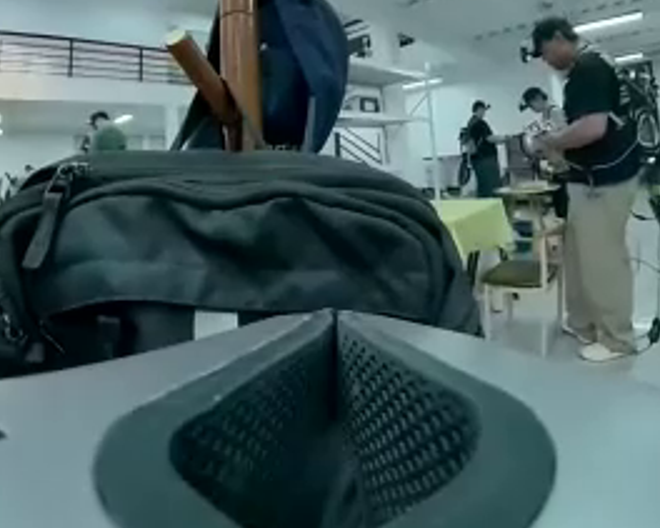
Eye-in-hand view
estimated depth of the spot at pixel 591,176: 1.41 m
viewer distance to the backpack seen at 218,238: 0.20 m
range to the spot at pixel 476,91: 4.91 m
